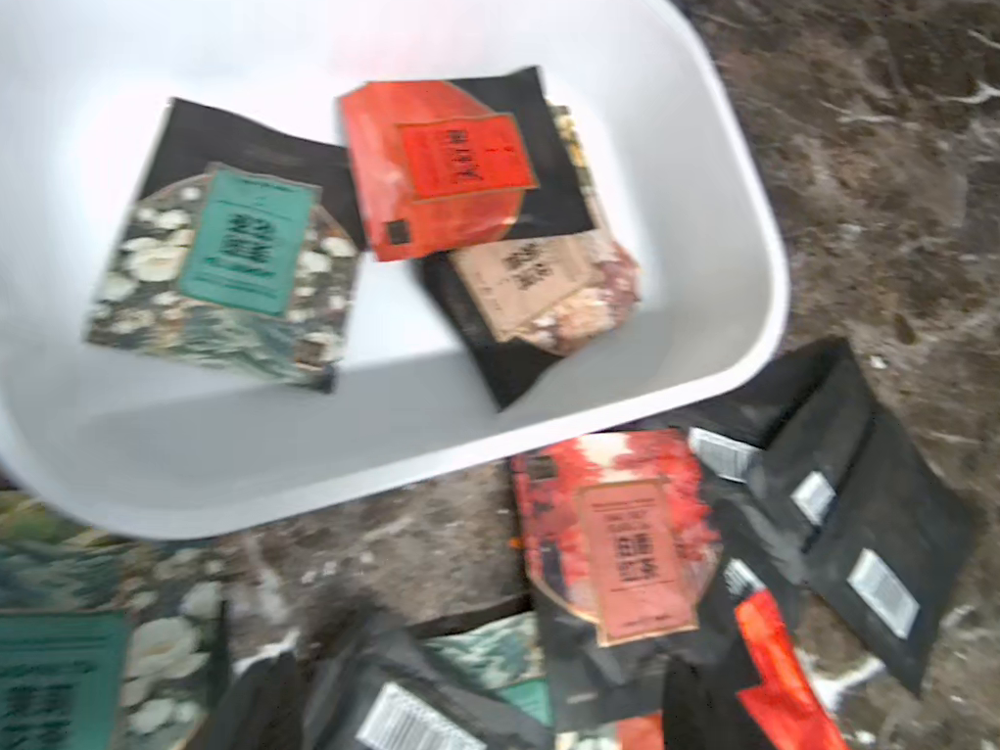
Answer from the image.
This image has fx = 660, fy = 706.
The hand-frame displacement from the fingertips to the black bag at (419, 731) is 2.4 centimetres left, 10.3 centimetres down and 6.1 centimetres forward.
